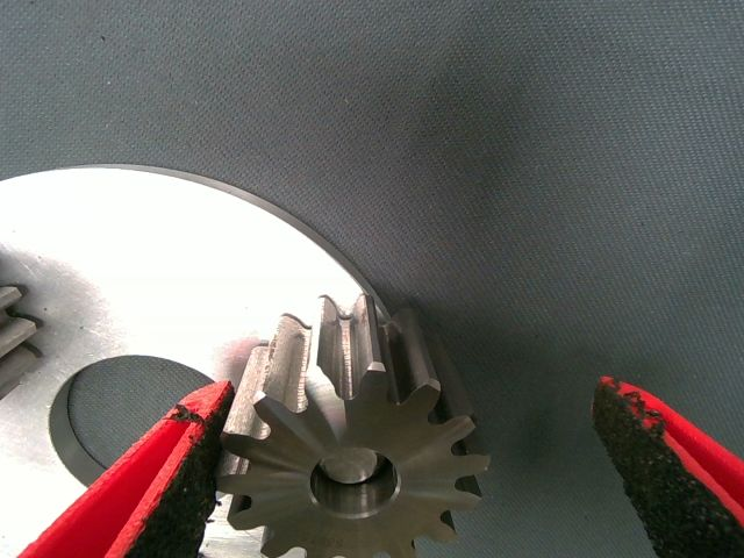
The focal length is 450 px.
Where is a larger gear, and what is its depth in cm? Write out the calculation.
Position in the image: (340, 462)
Edges: (226, 427), (473, 427)
Span in the image = 473 − 226 = 247 px
True span ≈ 4.3 cm
Distance = focal length × true span / span in the image = 450 × 4.3 / 247 = 7.8 cm
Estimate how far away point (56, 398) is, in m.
0.11
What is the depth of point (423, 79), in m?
0.09
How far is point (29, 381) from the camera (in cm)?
10.2
